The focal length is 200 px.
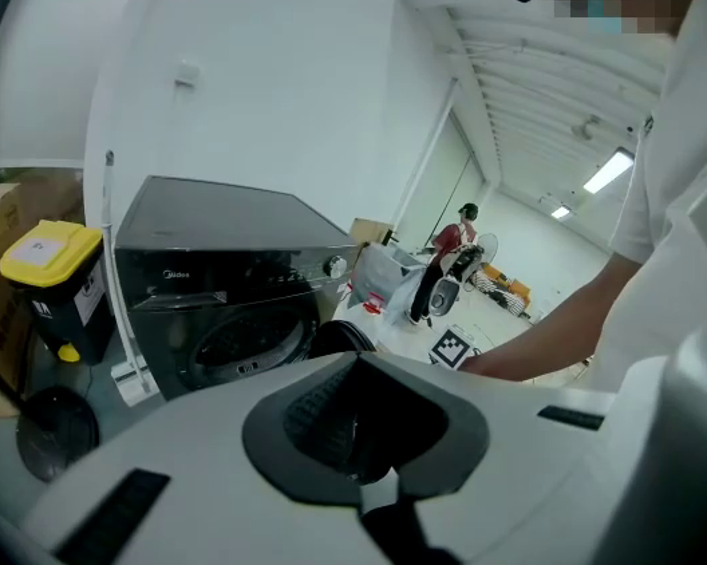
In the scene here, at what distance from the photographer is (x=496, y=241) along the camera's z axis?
3.063 metres

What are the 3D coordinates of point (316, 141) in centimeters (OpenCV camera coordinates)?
(-22.0, -81.8, 99.7)

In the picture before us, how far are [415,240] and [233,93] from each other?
293.0cm

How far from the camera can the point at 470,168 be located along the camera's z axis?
3.029 meters

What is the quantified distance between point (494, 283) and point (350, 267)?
5.282 metres

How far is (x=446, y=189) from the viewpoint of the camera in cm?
278.9

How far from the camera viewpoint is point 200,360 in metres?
0.491

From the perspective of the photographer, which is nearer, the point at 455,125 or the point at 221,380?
the point at 221,380

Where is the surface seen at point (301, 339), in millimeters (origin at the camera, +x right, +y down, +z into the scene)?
(-189, 212, 731)

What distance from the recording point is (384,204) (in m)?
1.804

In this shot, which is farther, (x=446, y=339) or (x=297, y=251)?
(x=297, y=251)

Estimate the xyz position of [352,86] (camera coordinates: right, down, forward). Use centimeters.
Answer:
(-0.9, -116.5, 88.0)

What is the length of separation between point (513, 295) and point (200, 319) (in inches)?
222.08

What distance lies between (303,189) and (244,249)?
953mm

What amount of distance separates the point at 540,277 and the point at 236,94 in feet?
19.943

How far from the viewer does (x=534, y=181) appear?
2.815 metres

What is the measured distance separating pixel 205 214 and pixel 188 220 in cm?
5.8

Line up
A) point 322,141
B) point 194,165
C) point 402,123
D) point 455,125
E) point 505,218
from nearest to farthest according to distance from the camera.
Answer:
1. point 194,165
2. point 322,141
3. point 402,123
4. point 455,125
5. point 505,218

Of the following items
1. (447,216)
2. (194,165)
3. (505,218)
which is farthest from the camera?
(505,218)

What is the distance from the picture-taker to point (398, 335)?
7.157 feet

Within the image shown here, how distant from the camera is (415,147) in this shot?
1595mm

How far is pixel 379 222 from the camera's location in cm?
187.5

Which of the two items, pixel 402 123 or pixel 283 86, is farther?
pixel 402 123
